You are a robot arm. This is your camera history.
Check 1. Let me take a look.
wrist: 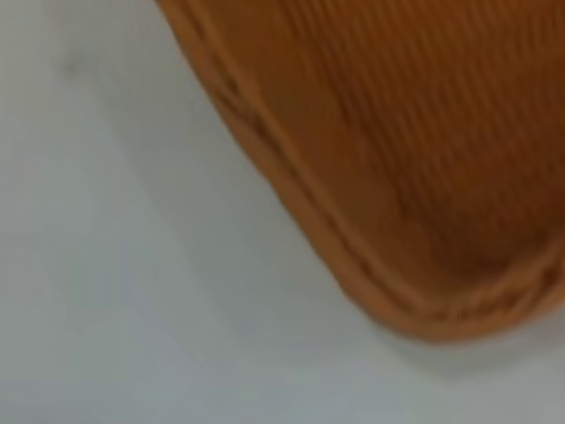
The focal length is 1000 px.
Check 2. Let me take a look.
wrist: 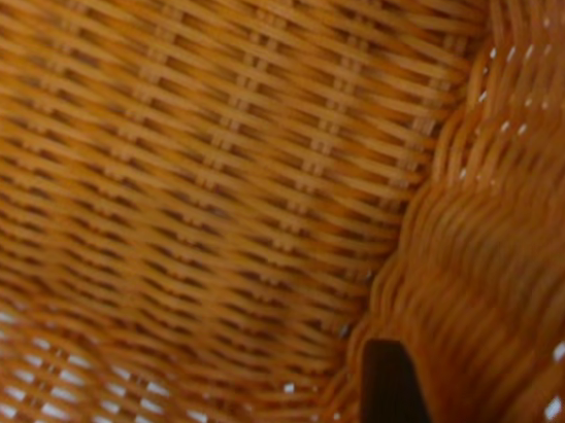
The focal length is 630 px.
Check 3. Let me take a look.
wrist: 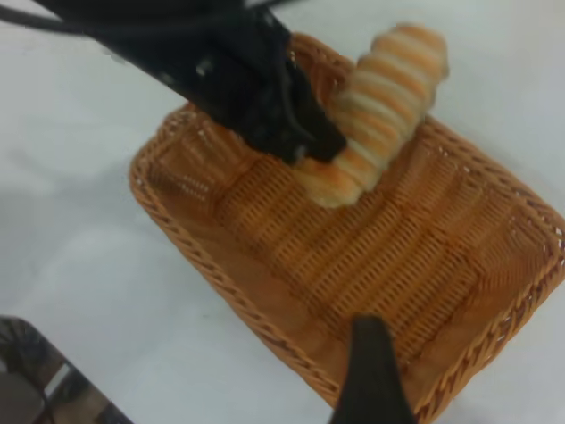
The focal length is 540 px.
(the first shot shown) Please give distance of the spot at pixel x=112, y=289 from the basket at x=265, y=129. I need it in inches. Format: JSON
{"estimate_in": 4.6}
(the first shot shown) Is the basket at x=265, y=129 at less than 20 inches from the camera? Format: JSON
{"estimate": true}
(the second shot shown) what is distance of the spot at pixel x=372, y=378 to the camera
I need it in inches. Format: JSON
{"estimate_in": 4.3}
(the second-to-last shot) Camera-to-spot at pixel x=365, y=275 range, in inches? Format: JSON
{"estimate_in": 6.8}
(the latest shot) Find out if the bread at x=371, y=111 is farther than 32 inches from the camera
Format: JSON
{"estimate": false}
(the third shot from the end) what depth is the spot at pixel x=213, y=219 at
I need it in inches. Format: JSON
{"estimate_in": 16.1}
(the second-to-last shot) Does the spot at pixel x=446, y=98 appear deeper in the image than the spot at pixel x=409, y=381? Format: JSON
{"estimate": true}
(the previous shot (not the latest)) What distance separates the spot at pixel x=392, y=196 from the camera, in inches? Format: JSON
{"estimate_in": 6.6}
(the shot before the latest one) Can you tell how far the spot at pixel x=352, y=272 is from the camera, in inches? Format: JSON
{"estimate_in": 6.8}
